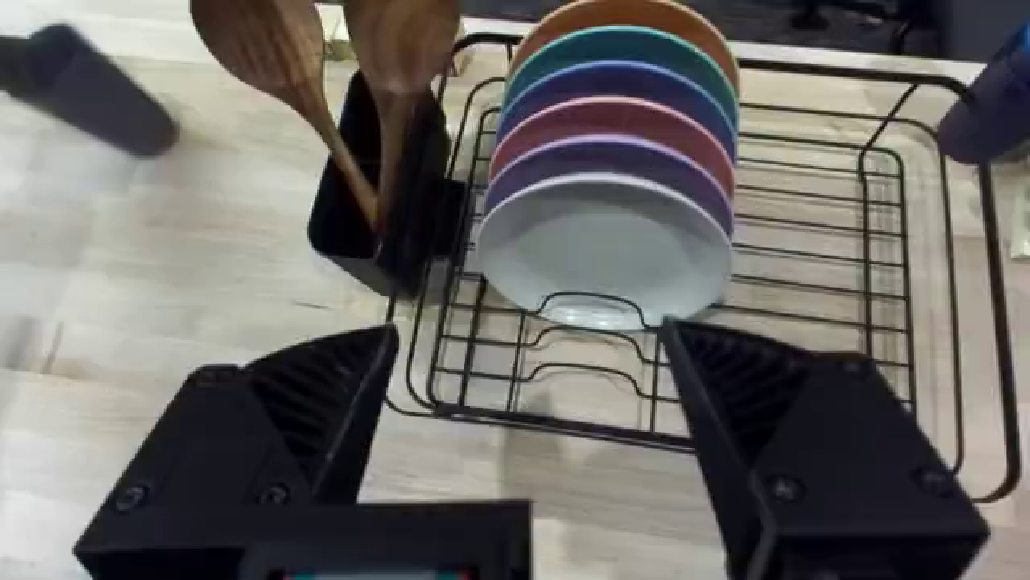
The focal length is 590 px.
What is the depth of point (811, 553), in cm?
10.5
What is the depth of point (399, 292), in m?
0.45
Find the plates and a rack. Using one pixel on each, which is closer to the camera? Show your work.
Plates: pixel (612, 210), depth ≈ 38.7 cm
Rack: pixel (918, 323), depth ≈ 47.8 cm
Comparison: 38.7 < 47.8
Answer: plates
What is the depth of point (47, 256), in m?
0.53
